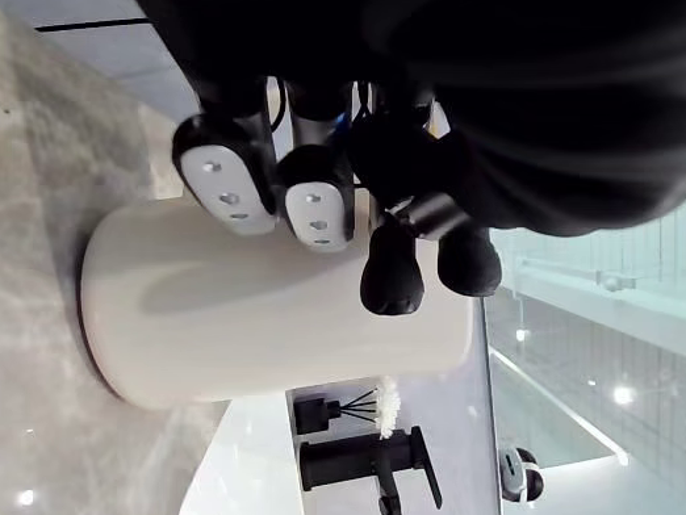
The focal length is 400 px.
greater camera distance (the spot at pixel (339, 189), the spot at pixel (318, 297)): The spot at pixel (318, 297)
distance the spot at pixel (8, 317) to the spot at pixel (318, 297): 8.0 cm
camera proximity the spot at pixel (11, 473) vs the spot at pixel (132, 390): The spot at pixel (11, 473)
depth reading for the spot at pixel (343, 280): 13.1 cm
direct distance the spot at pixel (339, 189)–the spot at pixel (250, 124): 2.4 cm
